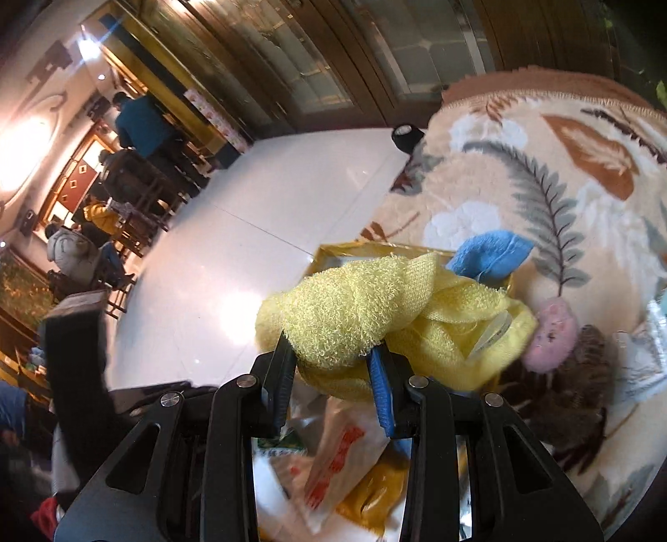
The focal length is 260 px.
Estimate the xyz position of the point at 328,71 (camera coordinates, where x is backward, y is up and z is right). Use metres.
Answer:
(-1.036, 1.043, -0.014)

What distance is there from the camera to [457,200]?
237 mm

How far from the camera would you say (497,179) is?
219 millimetres

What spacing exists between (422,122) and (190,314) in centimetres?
154.2

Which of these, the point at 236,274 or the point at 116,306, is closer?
the point at 236,274

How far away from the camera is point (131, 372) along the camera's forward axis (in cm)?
137.7

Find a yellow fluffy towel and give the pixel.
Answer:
(375, 317)

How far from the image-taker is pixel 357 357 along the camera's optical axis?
0.337 feet

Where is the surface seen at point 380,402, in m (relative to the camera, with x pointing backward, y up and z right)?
(-0.078, -0.044, 0.017)

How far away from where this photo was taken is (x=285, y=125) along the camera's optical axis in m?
1.750

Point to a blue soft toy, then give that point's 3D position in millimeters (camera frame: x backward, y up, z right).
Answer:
(488,254), at (-137, 11, 97)

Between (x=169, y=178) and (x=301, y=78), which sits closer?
(x=301, y=78)

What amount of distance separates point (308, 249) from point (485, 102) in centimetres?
79.3

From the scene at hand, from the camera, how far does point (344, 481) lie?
0.402 ft

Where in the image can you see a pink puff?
[550,338]

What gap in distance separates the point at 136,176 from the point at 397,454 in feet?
9.947

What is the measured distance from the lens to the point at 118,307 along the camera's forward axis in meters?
2.054

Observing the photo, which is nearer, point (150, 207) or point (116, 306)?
point (116, 306)

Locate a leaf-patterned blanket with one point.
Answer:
(542, 167)

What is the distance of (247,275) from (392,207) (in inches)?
36.84

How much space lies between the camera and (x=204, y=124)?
1957 millimetres

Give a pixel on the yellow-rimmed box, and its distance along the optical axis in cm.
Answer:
[334, 252], 25.7 cm
